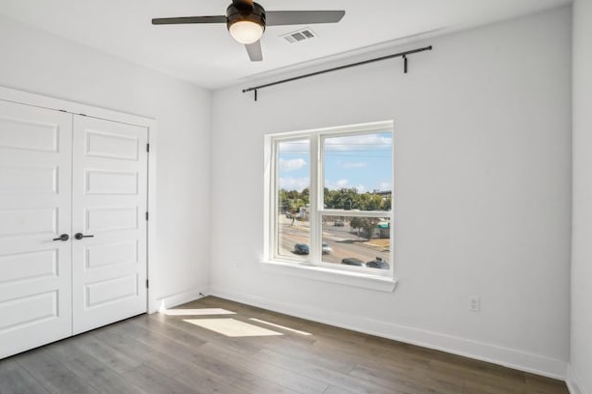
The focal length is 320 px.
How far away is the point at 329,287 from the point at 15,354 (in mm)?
2827

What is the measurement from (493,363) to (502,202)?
130cm

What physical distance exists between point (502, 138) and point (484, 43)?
2.66 feet

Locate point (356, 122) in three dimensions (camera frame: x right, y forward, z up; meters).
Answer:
(0.61, 3.25, 0.76)

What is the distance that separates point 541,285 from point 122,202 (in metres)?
3.90

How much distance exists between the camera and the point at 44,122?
9.08ft

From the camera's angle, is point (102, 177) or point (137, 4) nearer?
point (137, 4)

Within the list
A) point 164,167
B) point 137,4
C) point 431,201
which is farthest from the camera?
point 164,167

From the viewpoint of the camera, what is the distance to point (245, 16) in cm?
181

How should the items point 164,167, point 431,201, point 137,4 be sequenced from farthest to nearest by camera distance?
point 164,167 > point 431,201 > point 137,4

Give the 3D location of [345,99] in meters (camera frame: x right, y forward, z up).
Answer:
(0.52, 3.30, 1.01)

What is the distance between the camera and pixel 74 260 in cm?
298

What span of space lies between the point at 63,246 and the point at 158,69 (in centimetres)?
214

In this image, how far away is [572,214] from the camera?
2334 millimetres

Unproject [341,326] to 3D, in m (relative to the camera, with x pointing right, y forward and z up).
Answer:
(0.47, 3.29, -1.35)

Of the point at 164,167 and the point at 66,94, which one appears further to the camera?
the point at 164,167

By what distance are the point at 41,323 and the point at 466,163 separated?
156 inches

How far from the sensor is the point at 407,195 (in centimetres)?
298

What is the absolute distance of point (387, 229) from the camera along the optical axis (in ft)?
10.6

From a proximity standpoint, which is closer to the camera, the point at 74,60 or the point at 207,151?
the point at 74,60

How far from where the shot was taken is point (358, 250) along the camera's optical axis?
3399 mm

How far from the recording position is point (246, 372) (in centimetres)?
244

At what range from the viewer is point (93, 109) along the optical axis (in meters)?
3.10
